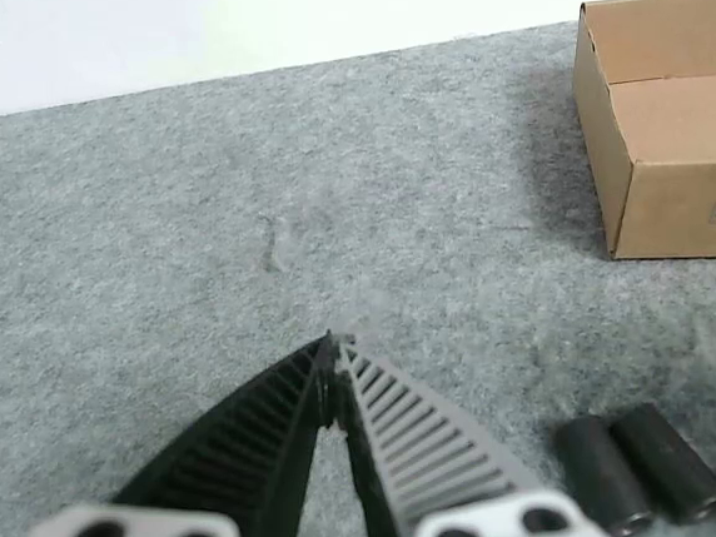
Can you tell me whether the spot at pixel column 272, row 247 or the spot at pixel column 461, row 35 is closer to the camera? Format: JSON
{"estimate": "spot at pixel column 272, row 247"}
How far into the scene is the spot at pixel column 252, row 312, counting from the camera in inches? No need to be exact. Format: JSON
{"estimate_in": 10}
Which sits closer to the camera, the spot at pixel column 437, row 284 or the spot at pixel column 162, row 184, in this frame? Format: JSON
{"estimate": "spot at pixel column 437, row 284"}
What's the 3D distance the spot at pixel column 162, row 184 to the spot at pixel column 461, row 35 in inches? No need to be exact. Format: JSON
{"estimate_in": 10}
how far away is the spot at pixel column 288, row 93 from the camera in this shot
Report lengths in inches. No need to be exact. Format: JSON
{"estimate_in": 16}
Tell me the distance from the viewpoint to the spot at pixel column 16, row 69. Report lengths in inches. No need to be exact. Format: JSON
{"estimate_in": 18}
